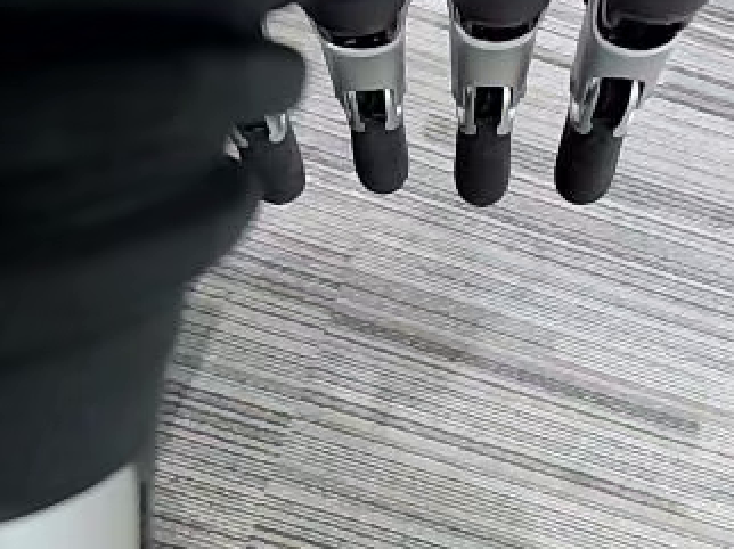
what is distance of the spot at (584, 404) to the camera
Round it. Around 22in.
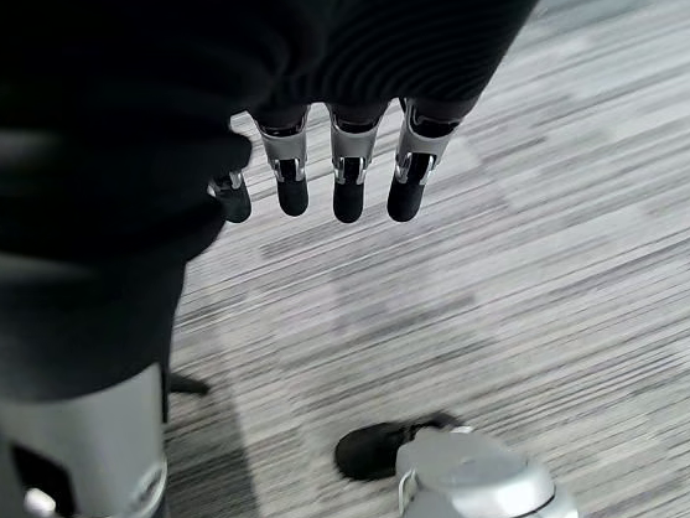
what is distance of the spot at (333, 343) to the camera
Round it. Around 23in.
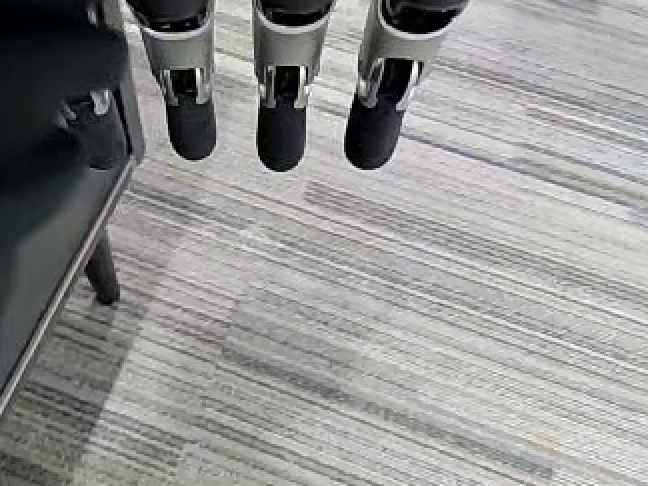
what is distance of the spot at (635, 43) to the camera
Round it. Around 33in.
